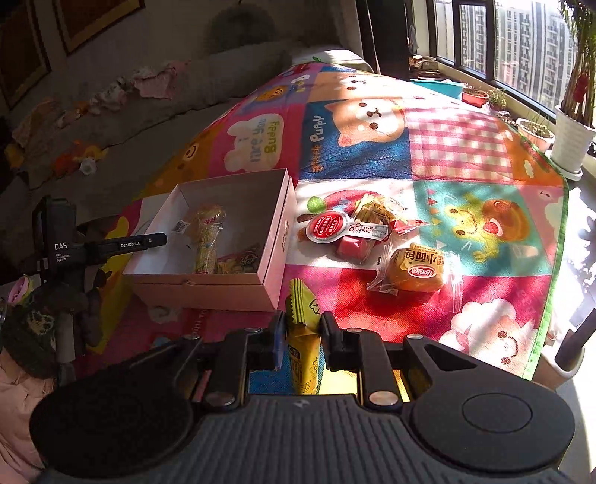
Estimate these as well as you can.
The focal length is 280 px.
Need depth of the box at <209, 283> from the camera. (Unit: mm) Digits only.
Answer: 280
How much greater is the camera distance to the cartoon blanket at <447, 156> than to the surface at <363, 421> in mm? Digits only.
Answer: 367
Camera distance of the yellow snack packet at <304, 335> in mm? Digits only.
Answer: 120
